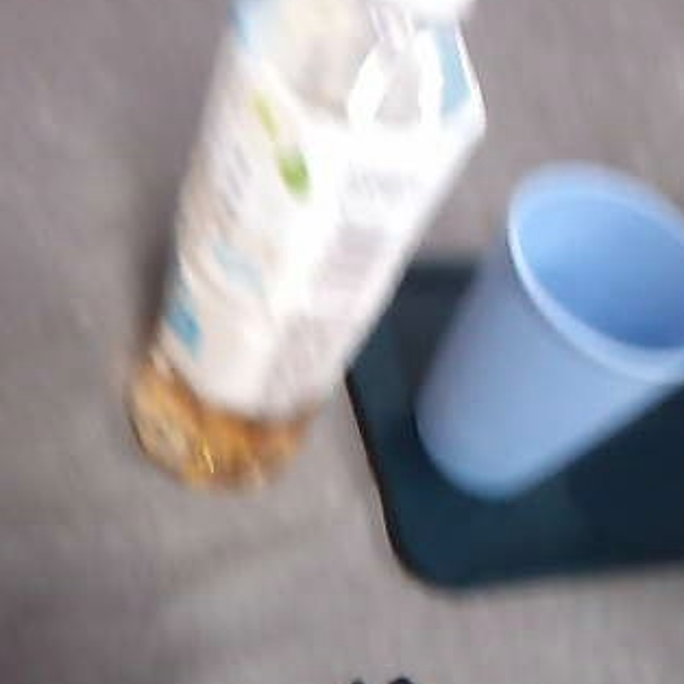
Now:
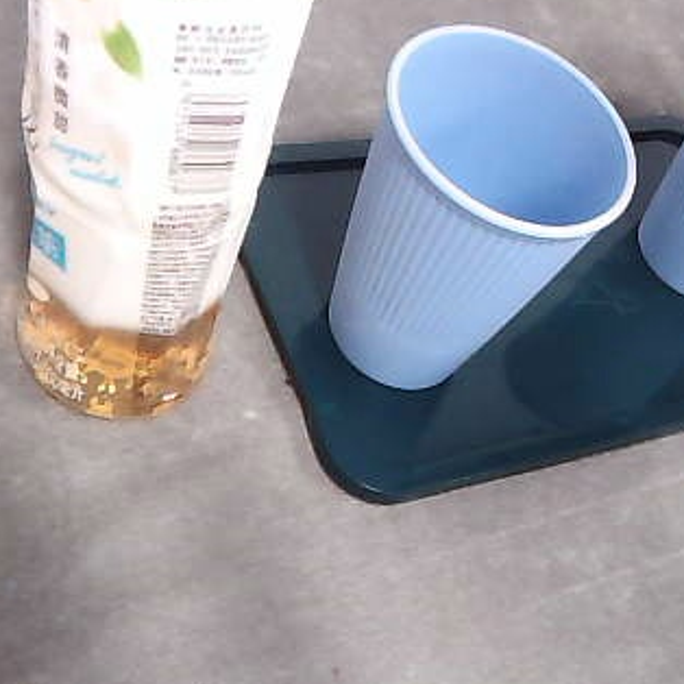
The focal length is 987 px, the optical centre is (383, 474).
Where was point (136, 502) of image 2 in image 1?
[217, 567]
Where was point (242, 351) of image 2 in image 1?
[330, 438]
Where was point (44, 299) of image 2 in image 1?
[168, 376]
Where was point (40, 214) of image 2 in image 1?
[182, 303]
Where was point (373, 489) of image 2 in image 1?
[439, 578]
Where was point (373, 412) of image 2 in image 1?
[447, 508]
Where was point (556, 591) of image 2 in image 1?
out of view
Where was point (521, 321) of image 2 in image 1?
[595, 438]
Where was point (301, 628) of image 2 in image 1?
out of view
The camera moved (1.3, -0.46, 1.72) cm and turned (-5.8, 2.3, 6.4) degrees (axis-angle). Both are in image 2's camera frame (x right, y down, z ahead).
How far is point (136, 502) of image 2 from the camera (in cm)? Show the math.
Match in image 1: (217, 567)
Lens distortion: small
Corrected for the turn = (217, 567) rotated by (5.8, -2.3, -6.4) degrees = (183, 487)
Shift in x = 183 - 136 = 47 px
Pixels from centre = 183 - 383 = -200 px
Depth = (focal length * move right - pixels from centre * move ahead) / shift = (987 * 1.3 - (-200) * 1.72) / 47 = (1283.1 - (-344)) / 47 = 1627.1 / 47 = 34.6 cm
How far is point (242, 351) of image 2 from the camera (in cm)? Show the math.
Match in image 1: (330, 438)
Lens distortion: small
Corrected for the turn = (330, 438) rotated by (5.8, -2.3, -6.4) degrees = (280, 346)
Shift in x = 280 - 242 = 38 px
Pixels from centre = 280 - 383 = -103 px
Depth = (focal length * move right - pixels from centre * move ahead) / shift = (987 * 1.3 - (-103) * 1.72) / 38 = (1283.1 - (-177.16)) / 38 = 1460.26 / 38 = 38.4 cm
